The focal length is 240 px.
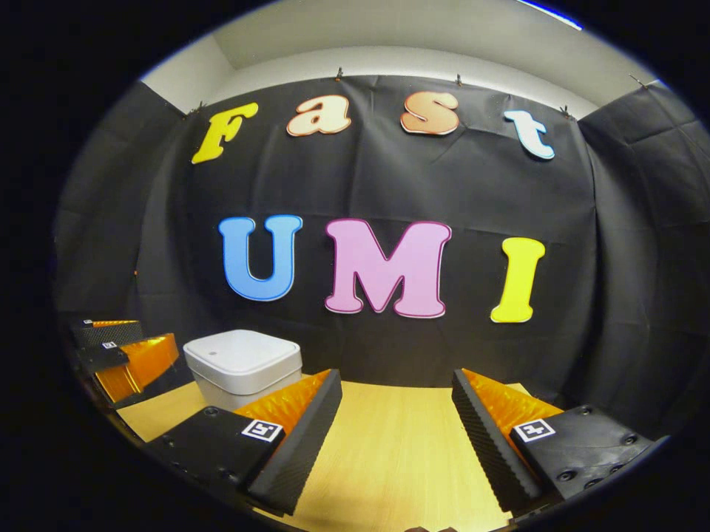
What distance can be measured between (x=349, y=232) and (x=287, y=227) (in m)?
0.193

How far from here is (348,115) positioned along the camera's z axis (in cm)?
64.8

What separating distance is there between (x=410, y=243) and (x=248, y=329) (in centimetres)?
65.6

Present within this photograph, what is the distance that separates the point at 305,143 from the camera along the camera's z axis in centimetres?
67.4

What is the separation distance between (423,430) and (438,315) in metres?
0.369

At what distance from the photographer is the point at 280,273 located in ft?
2.322

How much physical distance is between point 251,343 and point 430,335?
0.492 meters

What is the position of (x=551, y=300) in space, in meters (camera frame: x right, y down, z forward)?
(0.616, 0.123, 0.555)

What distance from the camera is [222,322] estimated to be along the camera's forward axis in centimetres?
81.2

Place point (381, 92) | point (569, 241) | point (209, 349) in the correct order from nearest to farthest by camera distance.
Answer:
point (209, 349) → point (569, 241) → point (381, 92)

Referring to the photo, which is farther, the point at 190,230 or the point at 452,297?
the point at 190,230

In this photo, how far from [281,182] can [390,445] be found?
86.7cm

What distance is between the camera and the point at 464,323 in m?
0.622

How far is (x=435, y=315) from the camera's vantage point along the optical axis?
0.633 m

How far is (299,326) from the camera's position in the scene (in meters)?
0.731

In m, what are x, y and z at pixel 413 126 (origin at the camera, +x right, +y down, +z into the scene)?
(0.166, -0.505, 0.615)

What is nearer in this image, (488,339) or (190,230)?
(488,339)

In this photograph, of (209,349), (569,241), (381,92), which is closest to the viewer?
(209,349)

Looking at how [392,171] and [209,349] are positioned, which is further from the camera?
[392,171]

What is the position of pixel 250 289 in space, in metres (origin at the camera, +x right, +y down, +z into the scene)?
(-0.353, 0.085, 0.738)

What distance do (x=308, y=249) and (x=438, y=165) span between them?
1.544ft

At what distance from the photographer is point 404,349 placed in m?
0.673

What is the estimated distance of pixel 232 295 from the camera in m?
0.768
